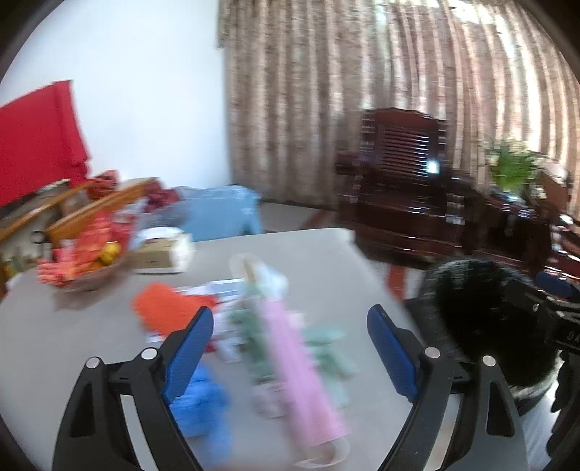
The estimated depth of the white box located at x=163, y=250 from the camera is 39 cm.
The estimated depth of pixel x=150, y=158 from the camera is 152 cm.
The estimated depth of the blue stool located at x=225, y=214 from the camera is 71 cm.
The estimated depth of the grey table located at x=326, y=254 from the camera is 46 cm.
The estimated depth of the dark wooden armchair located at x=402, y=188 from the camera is 151 cm.
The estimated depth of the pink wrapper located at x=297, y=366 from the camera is 19 cm.
